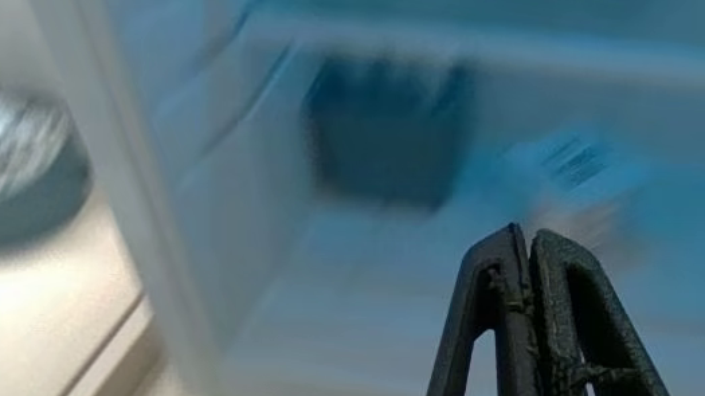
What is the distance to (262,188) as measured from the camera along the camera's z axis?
498 millimetres

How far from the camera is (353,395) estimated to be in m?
0.464

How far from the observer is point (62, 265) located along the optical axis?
24.52 inches

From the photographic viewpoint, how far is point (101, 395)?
0.515 metres

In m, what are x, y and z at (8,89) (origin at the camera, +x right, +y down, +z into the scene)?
(-0.255, -0.078, 0.710)

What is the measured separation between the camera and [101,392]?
515 mm

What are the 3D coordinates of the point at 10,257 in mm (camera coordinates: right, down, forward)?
(-234, 43, 638)

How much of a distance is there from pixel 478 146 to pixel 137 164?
0.243 metres

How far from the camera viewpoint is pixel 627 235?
498 millimetres

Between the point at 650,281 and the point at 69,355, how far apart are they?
0.339m

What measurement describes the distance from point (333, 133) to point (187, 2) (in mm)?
156

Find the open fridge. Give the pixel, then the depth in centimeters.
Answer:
(130,156), 39.9 centimeters

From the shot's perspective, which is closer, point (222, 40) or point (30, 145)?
point (222, 40)

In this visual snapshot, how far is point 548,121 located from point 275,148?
188mm

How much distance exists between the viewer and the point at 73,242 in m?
0.642

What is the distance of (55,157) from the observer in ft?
2.149
